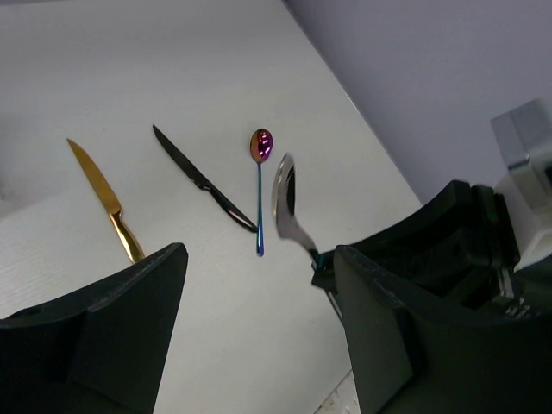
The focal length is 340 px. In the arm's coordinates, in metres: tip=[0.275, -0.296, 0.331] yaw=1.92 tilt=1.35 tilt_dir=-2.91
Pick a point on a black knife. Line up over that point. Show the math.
Black knife: at (198, 177)
Going straight down, the gripper lands at: (147, 324)
Error right in the image ≈ 0.038 m
Error up in the image ≈ 0.206 m
Image right, in the arm's axes = (cos(yaw), sin(yaw)) = (cos(1.92), sin(1.92)) = (-0.342, 0.940)
Image up, in the arm's axes = (-sin(yaw), cos(yaw)) = (-0.940, -0.342)
Move = error right · image right + error up · image up = 0.038 · (-0.342, 0.940) + 0.206 · (-0.940, -0.342) = (-0.207, -0.035) m
Goal = tip + move = (0.275, -0.296) + (-0.207, -0.035) = (0.068, -0.331) m
Distance to move = √((-0.207)² + (-0.035)²) = 0.210 m
Lined up to begin with (within 0.02 m)? 0.210 ≥ 0.02, so no
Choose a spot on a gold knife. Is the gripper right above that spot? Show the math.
Gold knife: at (108, 203)
Going straight down, the gripper lands at: (147, 324)
Error right in the image ≈ -0.071 m
Error up in the image ≈ 0.142 m
Image right, in the arm's axes = (cos(yaw), sin(yaw)) = (cos(1.92), sin(1.92)) = (-0.342, 0.940)
Image up, in the arm's axes = (-sin(yaw), cos(yaw)) = (-0.940, -0.342)
Move = error right · image right + error up · image up = -0.071 · (-0.342, 0.940) + 0.142 · (-0.940, -0.342) = (-0.109, -0.115) m
Goal = tip + move = (0.275, -0.296) + (-0.109, -0.115) = (0.166, -0.411) m
Distance to move = √((-0.109)² + (-0.115)²) = 0.158 m
Lined up (within 0.02 m)? 0.158 ≥ 0.02, so no
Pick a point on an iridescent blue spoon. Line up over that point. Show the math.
Iridescent blue spoon: at (260, 191)
Going straight down, the gripper lands at: (147, 324)
Error right in the image ≈ 0.136 m
Error up in the image ≈ 0.208 m
Image right, in the arm's axes = (cos(yaw), sin(yaw)) = (cos(1.92), sin(1.92)) = (-0.342, 0.940)
Image up, in the arm's axes = (-sin(yaw), cos(yaw)) = (-0.940, -0.342)
Move = error right · image right + error up · image up = 0.136 · (-0.342, 0.940) + 0.208 · (-0.940, -0.342) = (-0.242, 0.057) m
Goal = tip + move = (0.275, -0.296) + (-0.242, 0.057) = (0.033, -0.239) m
Distance to move = √((-0.242)² + 0.057²) = 0.249 m
Lined up to begin with (within 0.02 m)? 0.249 ≥ 0.02, so no
